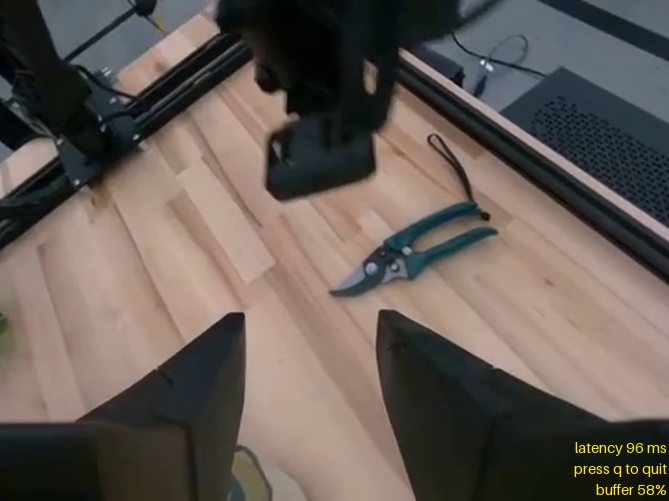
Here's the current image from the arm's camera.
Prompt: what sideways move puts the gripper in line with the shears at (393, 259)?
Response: right 0.110m

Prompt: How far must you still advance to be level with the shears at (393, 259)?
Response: about 0.325m

